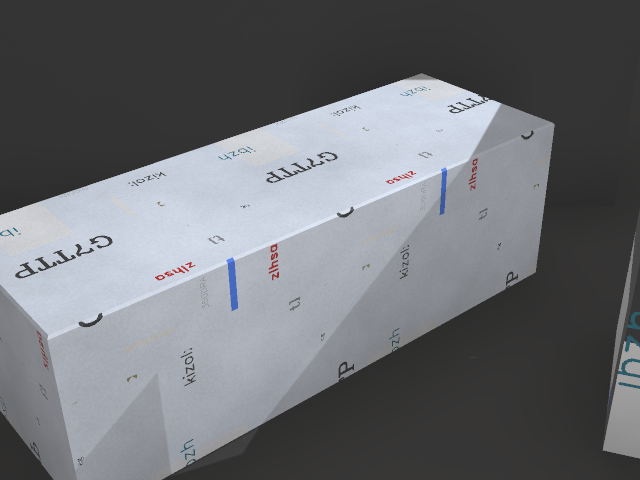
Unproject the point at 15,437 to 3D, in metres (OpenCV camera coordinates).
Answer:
(-0.101, 0.066, 0.301)

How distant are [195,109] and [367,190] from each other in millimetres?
135

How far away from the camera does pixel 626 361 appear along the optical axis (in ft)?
0.88

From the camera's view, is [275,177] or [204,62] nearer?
[275,177]

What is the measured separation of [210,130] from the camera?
1.349 ft

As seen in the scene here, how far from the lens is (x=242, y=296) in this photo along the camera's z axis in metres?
0.27

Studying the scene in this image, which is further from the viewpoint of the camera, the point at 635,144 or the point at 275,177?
the point at 635,144

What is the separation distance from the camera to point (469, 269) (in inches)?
13.65

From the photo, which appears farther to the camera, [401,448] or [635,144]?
[635,144]

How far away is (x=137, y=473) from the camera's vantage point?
274 millimetres

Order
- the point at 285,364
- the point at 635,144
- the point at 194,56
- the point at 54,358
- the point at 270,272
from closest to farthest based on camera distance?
the point at 54,358 < the point at 270,272 < the point at 285,364 < the point at 194,56 < the point at 635,144

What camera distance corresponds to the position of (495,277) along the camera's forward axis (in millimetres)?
361

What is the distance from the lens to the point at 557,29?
15.14 inches

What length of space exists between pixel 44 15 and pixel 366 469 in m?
0.23

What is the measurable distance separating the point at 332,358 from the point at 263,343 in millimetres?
35

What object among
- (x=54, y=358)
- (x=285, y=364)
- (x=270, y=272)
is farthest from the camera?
(x=285, y=364)

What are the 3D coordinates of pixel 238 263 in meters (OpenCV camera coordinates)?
(-0.024, 0.007, 0.267)

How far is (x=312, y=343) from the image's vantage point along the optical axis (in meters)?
0.30

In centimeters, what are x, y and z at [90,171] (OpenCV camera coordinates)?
(-10.7, -3.2, 42.3)

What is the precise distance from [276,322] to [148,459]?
57 mm

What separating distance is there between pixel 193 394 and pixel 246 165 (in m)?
0.09

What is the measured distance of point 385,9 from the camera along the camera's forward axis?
1.251ft

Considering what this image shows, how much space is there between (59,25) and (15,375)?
0.17 meters
